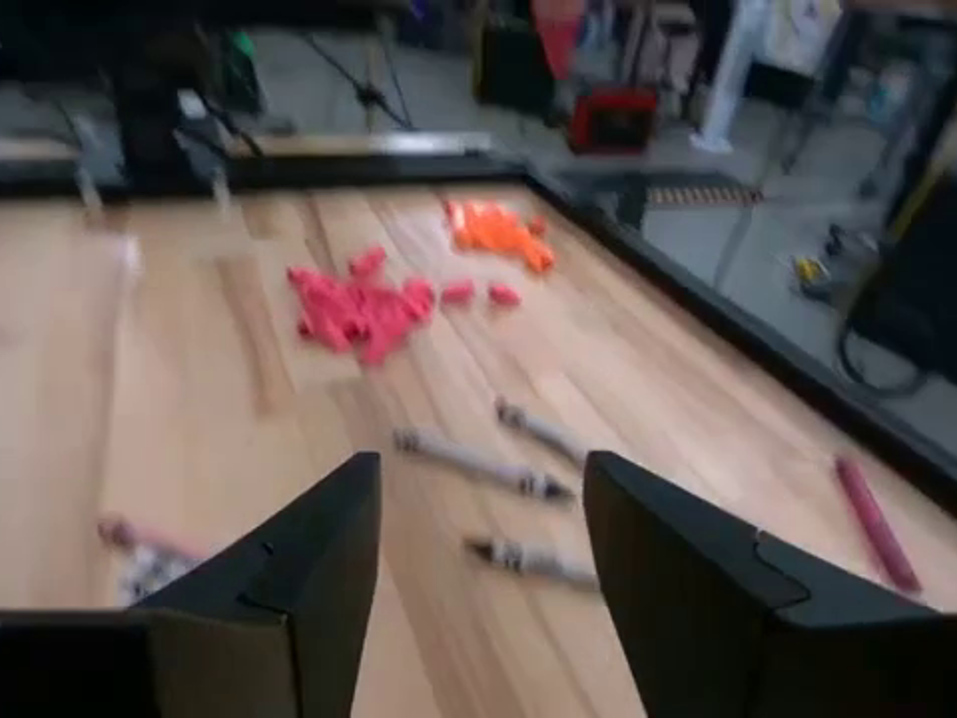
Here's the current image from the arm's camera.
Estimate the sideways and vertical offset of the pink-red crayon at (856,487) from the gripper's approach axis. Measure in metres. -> Right 0.202m, then down 0.115m.
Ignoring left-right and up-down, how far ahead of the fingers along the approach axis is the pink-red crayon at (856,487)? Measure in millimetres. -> 181mm.
